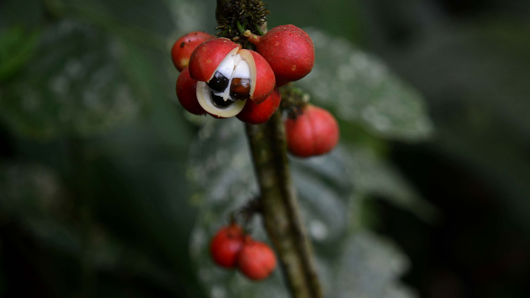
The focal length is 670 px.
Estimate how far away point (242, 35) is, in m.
0.205
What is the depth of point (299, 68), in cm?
20.2
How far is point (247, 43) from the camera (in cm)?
20.8
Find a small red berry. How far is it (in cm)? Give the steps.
Position in the image: (286, 52)
Edge pixels: (265, 33), (309, 72)
Size in the image = √((309 - 265)² + (72 - 33)²) = 59 px
True size ≈ 1.8 cm
Depth = focal length · true size / size in the image = 670 · 1.8 / 59 = 20.4 cm
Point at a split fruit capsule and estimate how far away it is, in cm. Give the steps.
Position in the image: (229, 77)
Edge pixels: (190, 61), (271, 92)
Size in the image = √((271 - 190)² + (92 - 61)²) = 87 px
True size ≈ 2.5 cm
Depth = focal length · true size / size in the image = 670 · 2.5 / 87 = 19.3 cm
